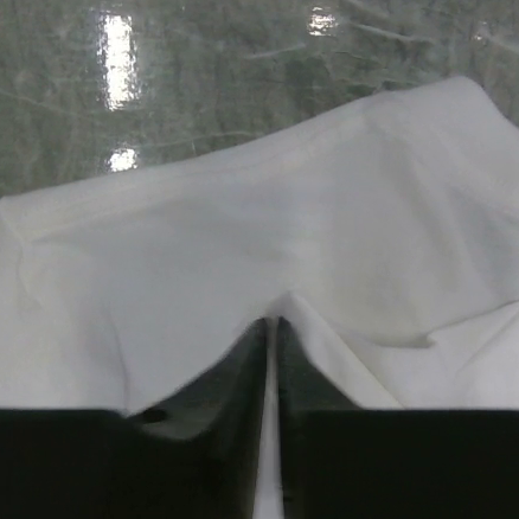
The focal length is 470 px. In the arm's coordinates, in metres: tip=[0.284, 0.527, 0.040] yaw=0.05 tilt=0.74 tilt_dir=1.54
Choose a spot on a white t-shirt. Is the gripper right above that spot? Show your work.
White t-shirt: pixel (373, 207)
Spot straight below the gripper: (269, 321)
Offset right in the picture ≈ 0.036 m
Offset up in the picture ≈ 0.040 m
Picture right, in the arm's axes = (cos(yaw), sin(yaw)) = (cos(0.05), sin(0.05)) = (0.999, 0.050)
Picture up, in the arm's axes = (-sin(yaw), cos(yaw)) = (-0.050, 0.999)
Move = offset right × picture right + offset up × picture up = 0.036 × (0.999, 0.050) + 0.040 × (-0.050, 0.999) = (0.034, 0.042) m
Target = tip + move = (0.284, 0.527) + (0.034, 0.042) = (0.318, 0.569) m
Length of the move = √(0.034² + 0.042²) = 0.054 m
Lined up (within 0.02 m)? 0.054 ≥ 0.02, so no
